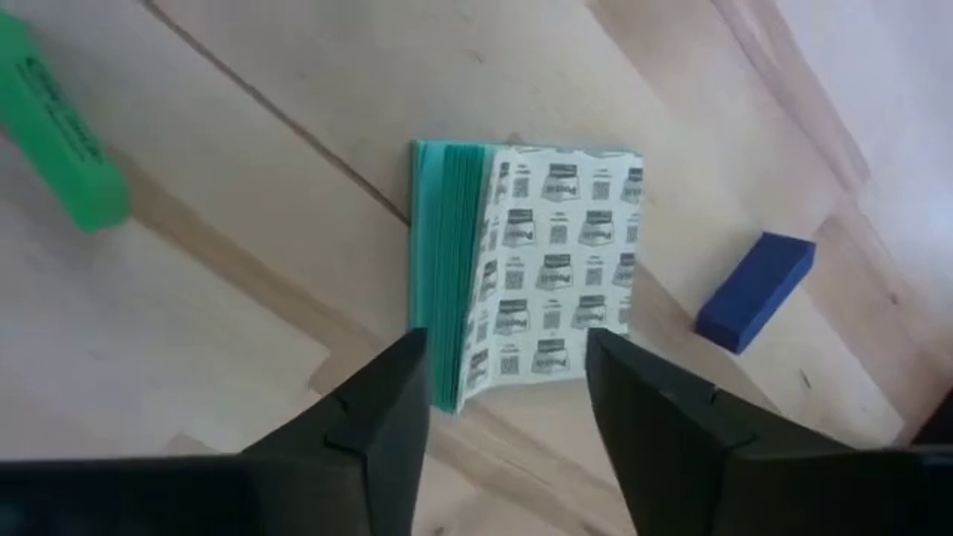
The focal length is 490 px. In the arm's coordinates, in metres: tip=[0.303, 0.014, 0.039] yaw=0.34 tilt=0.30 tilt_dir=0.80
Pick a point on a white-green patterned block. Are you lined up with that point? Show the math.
White-green patterned block: pixel (536, 268)
Where the gripper would land: (481, 308)
Gap right in the picture ≈ 0.022 m
Gap up in the picture ≈ 0.008 m
Picture right, in the arm's axes = (cos(yaw), sin(yaw)) = (cos(0.34), sin(0.34)) = (0.943, 0.333)
Picture up, in the arm's axes = (-sin(yaw), cos(yaw)) = (-0.333, 0.943)
Move = gap right × picture right + gap up × picture up = 0.022 × (0.943, 0.333) + 0.008 × (-0.333, 0.943) = (0.018, 0.015) m
Target = tip + move = (0.303, 0.014) + (0.018, 0.015) = (0.321, 0.029) m
Distance to move = √(0.018² + 0.015²) = 0.023 m
Lined up (within 0.02 m)? 0.023 ≥ 0.02, so no
